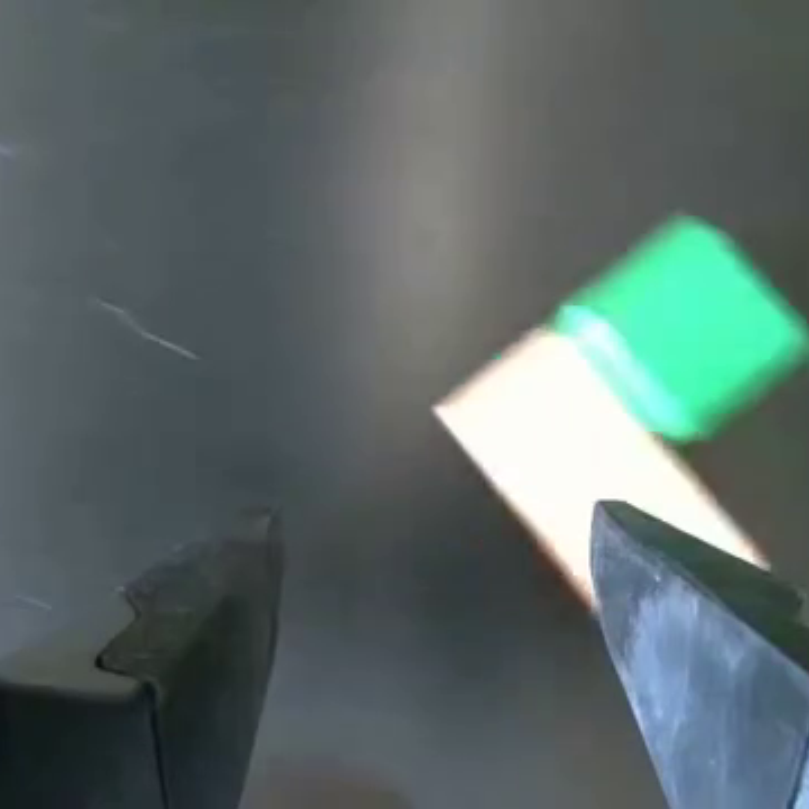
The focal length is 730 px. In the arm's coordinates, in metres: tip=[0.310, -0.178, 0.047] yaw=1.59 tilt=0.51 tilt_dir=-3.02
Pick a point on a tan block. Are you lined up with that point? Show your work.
Tan block: at (567, 448)
Spot straight below the gripper: (441, 535)
Offset right in the picture: about 0.028 m
Offset up in the picture: about 0.018 m
Picture right, in the arm's axes = (cos(yaw), sin(yaw)) = (cos(1.59), sin(1.59)) = (-0.019, 1.000)
Picture up, in the arm's axes = (-sin(yaw), cos(yaw)) = (-1.000, -0.019)
Move = offset right * picture right + offset up * picture up = 0.028 * (-0.019, 1.000) + 0.018 * (-1.000, -0.019) = (-0.019, 0.028) m
Goal = tip + move = (0.310, -0.178) + (-0.019, 0.028) = (0.291, -0.150) m
Distance to move = sqrt((-0.019)^2 + 0.028^2) = 0.034 m
Lined up (within 0.02 m)? 0.034 >= 0.02, so no
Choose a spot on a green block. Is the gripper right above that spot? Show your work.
Green block: at (691, 326)
Spot straight below the gripper: (441, 535)
Offset right in the picture: about 0.046 m
Offset up in the picture: about 0.037 m
Picture right, in the arm's axes = (cos(yaw), sin(yaw)) = (cos(1.59), sin(1.59)) = (-0.019, 1.000)
Picture up, in the arm's axes = (-sin(yaw), cos(yaw)) = (-1.000, -0.019)
Move = offset right * picture right + offset up * picture up = 0.046 * (-0.019, 1.000) + 0.037 * (-1.000, -0.019) = (-0.038, 0.045) m
Goal = tip + move = (0.310, -0.178) + (-0.038, 0.045) = (0.272, -0.133) m
Distance to move = sqrt((-0.038)^2 + 0.045^2) = 0.059 m
Lined up (within 0.02 m)? 0.059 >= 0.02, so no
